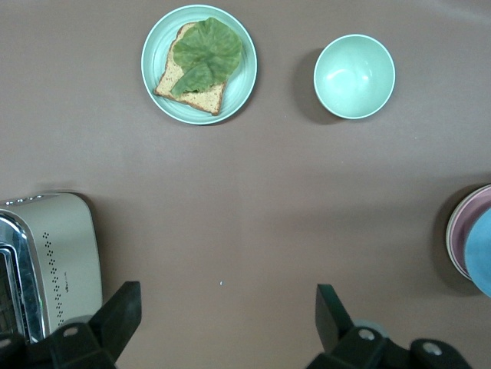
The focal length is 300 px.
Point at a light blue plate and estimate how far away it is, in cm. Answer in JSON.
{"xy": [163, 34], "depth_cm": 51.7}
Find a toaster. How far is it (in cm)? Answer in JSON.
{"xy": [50, 268], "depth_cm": 41.9}
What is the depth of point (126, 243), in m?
0.568
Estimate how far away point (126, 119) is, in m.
0.542
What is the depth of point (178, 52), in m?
0.503
